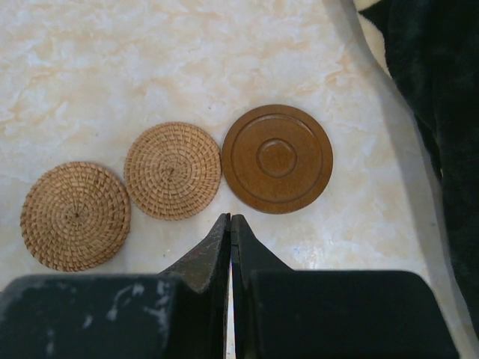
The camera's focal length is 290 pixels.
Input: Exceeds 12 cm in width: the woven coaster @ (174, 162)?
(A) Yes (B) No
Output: B
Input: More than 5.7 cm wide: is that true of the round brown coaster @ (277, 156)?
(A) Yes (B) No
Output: A
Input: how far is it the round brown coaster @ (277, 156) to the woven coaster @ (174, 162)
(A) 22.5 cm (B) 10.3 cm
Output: B
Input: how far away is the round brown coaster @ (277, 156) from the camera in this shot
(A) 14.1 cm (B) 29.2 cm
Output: B
